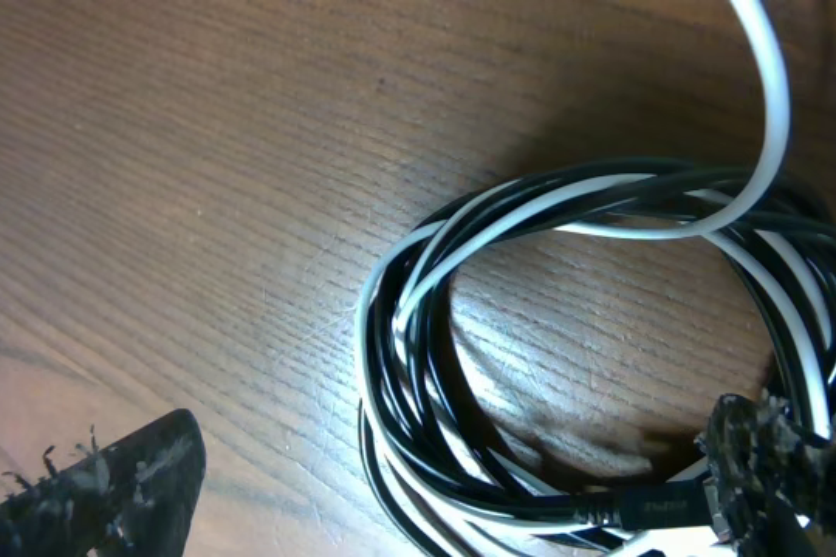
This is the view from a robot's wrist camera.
**Right or left: which way to slide the gripper toward the coil at 616,386?**
right

**What advance is still needed to bring the fingertips level with the coil at 616,386?**
4.1 centimetres

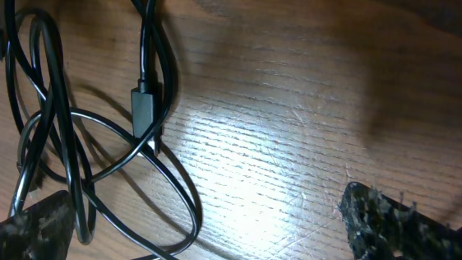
**Right or left: which way to slide the gripper toward the black plug at 144,108?**
left

**What advance is still needed to bring the fingertips level with the black plug at 144,108?**
5.4 centimetres

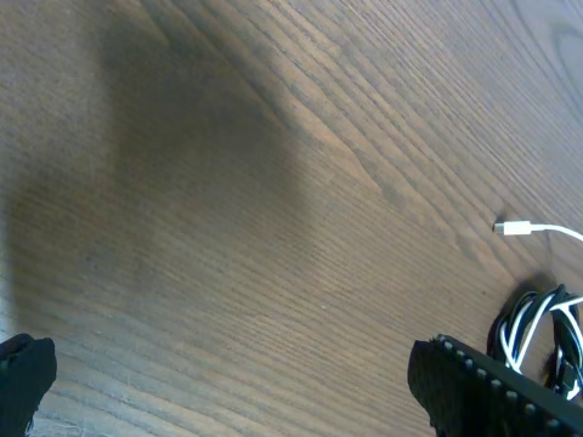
**Right or left: which way to slide the gripper toward the coil at 560,334?**
right

**What advance is still needed to bring the fingertips level with the coil at 560,334?**
18.7 centimetres

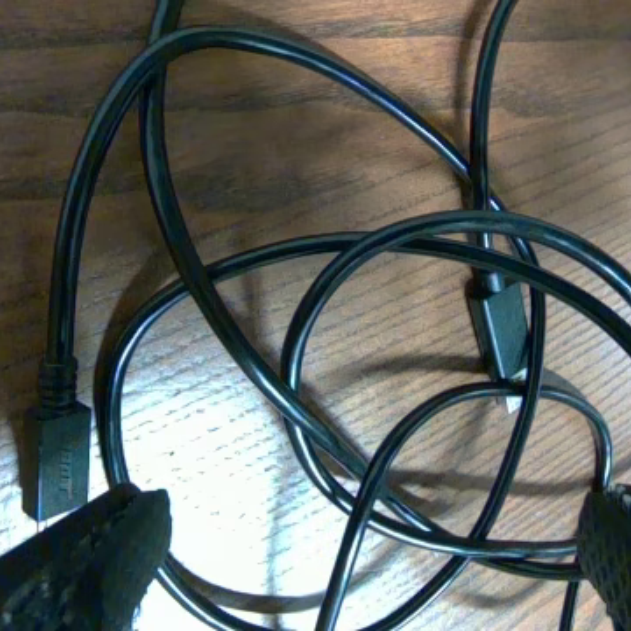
**Right or left: which way to slide the gripper toward the flat plug at 56,460?**
left

**What advance is still needed to bring the fingertips level with the flat plug at 56,460?**
1.5 centimetres

